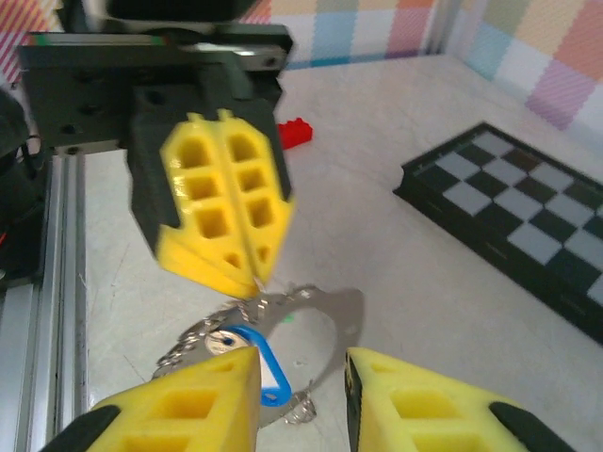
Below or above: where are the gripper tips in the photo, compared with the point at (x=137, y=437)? Above.
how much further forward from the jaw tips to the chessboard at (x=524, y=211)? 296 millimeters.
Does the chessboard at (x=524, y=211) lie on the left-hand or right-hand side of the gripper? Right.
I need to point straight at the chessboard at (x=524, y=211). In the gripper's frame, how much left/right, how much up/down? Right: 242 millimeters / down: 87 millimeters.
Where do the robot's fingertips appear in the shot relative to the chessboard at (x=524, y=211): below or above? Below.
